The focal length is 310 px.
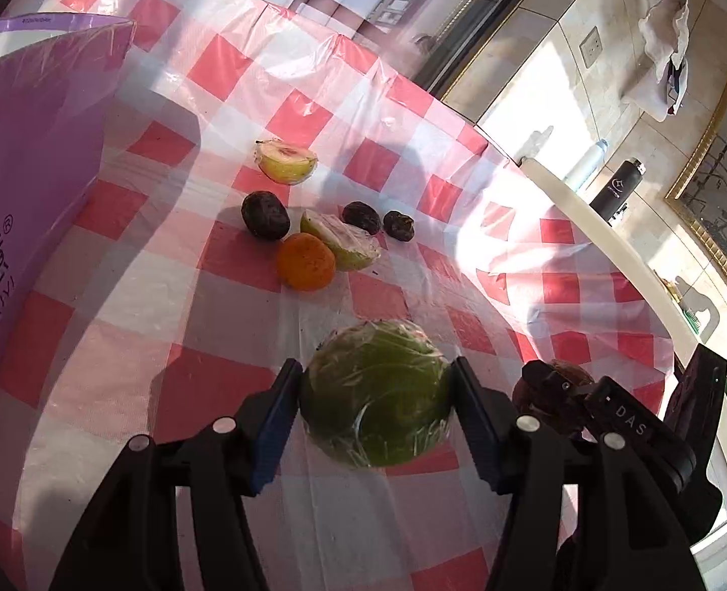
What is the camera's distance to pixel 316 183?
34.1 centimetres

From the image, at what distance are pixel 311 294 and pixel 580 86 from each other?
0.793 meters

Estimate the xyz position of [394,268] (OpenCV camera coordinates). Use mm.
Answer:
(30, -27, 304)

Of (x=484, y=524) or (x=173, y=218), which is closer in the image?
(x=484, y=524)

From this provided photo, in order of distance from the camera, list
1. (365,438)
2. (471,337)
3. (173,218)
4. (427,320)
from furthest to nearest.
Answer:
(471,337)
(427,320)
(173,218)
(365,438)

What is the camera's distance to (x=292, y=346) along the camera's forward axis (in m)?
0.171

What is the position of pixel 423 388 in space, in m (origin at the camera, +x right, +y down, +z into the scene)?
(0.019, 0.030, 0.095)

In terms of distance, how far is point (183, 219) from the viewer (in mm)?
188

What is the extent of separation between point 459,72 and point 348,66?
0.350 meters

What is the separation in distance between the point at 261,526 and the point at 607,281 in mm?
481

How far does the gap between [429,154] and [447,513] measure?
38.2 centimetres

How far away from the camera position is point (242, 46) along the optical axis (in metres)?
0.219

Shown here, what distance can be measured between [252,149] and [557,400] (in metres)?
0.356

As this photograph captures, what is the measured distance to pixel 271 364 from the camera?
6.14 inches

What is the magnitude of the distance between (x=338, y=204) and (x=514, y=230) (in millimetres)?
290

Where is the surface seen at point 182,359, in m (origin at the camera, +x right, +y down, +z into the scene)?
(-0.086, 0.030, 0.127)

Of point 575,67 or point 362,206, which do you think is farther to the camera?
point 575,67

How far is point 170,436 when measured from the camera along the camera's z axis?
0.100 meters

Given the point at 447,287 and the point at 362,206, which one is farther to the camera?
the point at 447,287

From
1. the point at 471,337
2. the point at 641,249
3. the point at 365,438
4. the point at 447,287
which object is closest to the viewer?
the point at 365,438

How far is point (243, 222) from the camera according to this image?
22.3 cm

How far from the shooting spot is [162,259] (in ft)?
0.513

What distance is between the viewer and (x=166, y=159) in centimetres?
21.8
